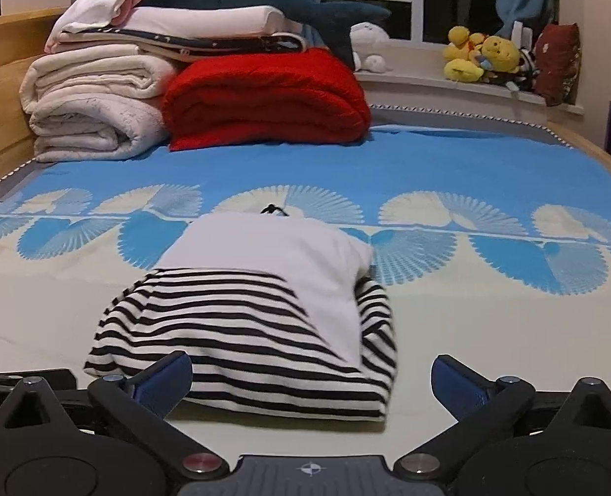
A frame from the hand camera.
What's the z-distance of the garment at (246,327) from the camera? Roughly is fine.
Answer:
Approximately 32 centimeters
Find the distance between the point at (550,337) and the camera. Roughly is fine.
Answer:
Approximately 37 centimeters
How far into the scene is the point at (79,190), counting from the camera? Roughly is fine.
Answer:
Approximately 82 centimeters
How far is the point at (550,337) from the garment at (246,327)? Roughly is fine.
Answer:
Approximately 35 centimeters
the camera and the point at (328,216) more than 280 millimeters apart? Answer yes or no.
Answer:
Yes
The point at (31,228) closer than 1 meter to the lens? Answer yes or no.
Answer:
Yes
